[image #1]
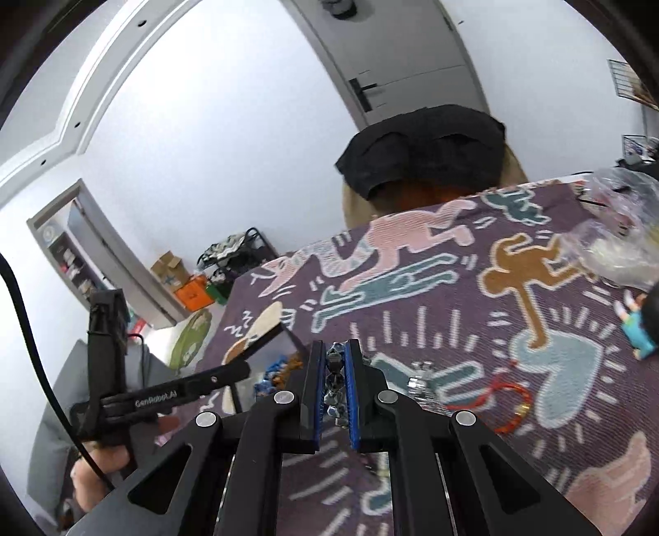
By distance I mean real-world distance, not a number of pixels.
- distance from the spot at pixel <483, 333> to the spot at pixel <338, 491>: 0.23 metres
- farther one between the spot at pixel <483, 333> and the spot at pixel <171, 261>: the spot at pixel <171, 261>
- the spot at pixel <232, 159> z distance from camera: 1.58 metres
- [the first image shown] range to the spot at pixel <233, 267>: 2.00 metres
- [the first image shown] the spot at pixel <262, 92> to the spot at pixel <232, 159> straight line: 0.54 metres
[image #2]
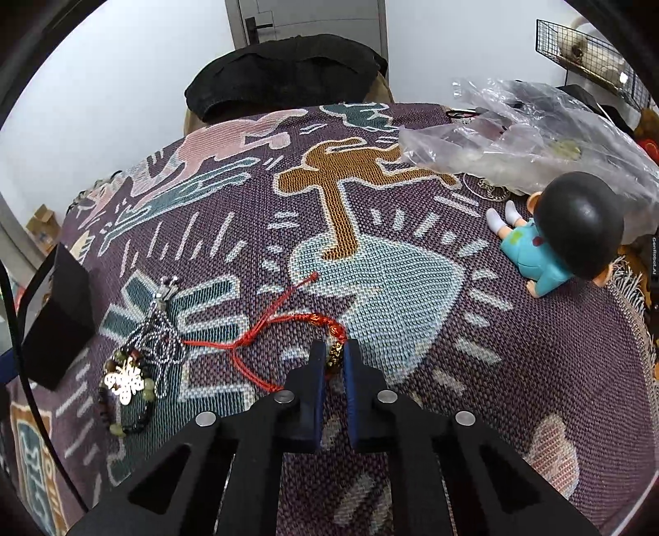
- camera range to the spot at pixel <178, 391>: 0.12 metres
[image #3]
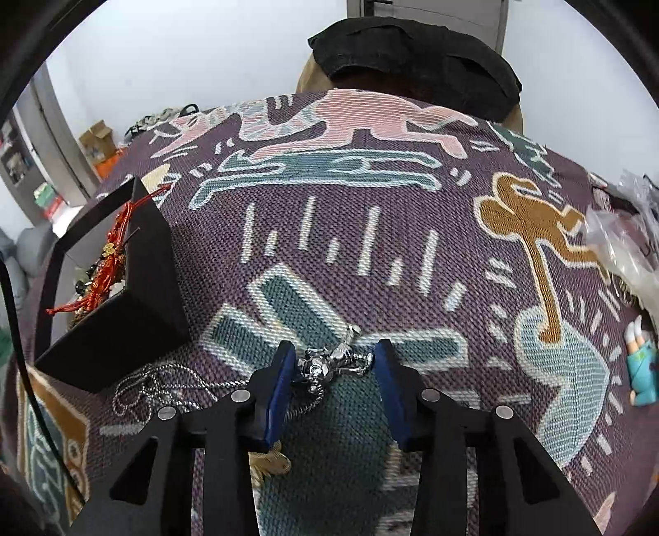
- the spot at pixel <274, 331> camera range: 0.13 metres
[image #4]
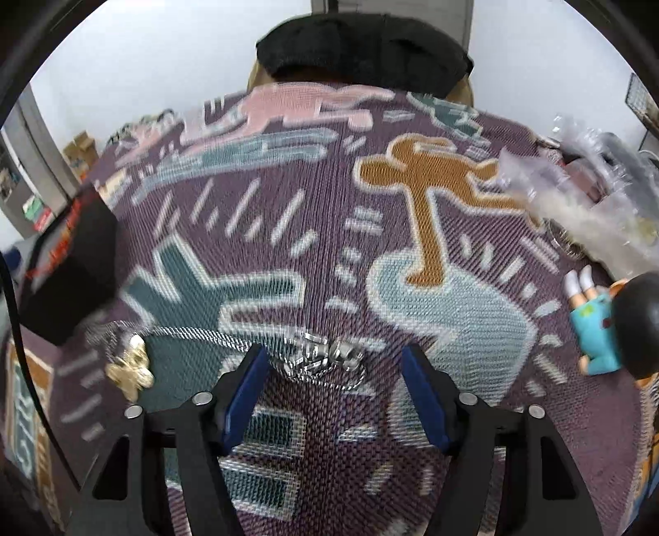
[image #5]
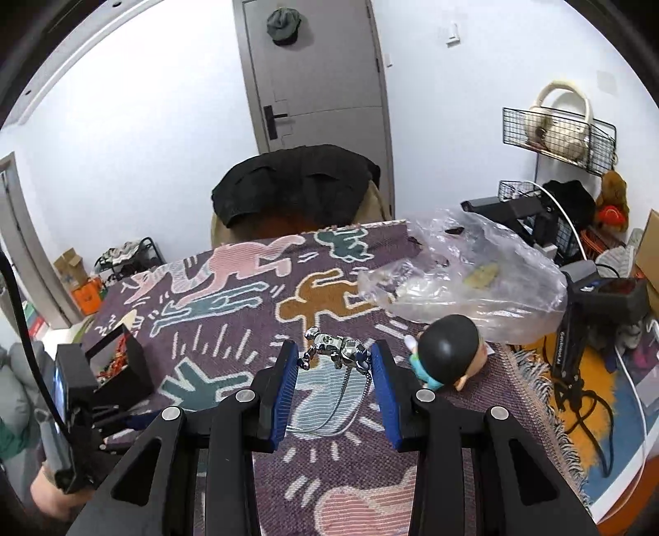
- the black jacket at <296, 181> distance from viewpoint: 0.68 metres
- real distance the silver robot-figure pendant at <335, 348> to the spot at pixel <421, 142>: 1.36 metres
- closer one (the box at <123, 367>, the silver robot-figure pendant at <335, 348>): the silver robot-figure pendant
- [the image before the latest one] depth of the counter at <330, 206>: 0.18 metres
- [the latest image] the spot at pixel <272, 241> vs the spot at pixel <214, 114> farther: the spot at pixel <214, 114>
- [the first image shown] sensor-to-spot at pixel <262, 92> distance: 1.26 metres
